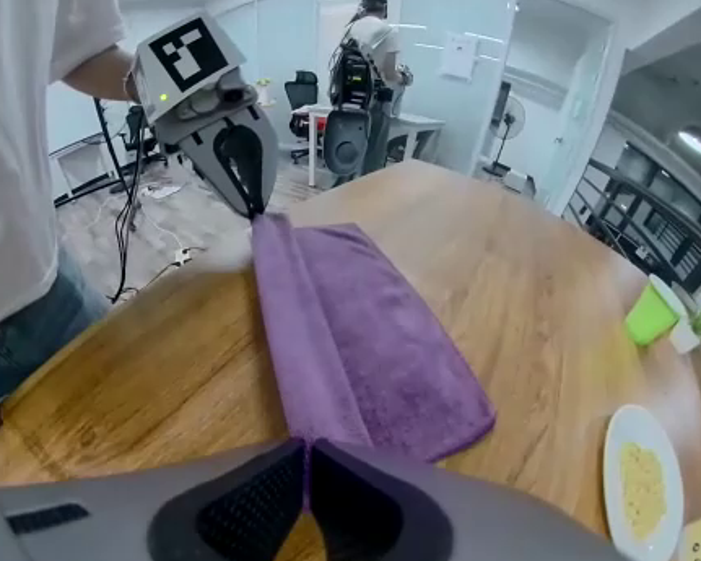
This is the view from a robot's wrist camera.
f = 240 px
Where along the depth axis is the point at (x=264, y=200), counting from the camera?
Roughly 0.247 m.
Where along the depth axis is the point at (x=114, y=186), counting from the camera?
Roughly 2.259 m.
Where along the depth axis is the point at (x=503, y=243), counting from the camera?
Roughly 0.355 m.
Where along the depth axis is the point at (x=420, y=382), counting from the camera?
Roughly 0.163 m.
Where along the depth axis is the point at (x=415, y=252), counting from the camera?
Roughly 0.295 m.
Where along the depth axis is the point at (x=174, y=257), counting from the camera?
Roughly 1.371 m.
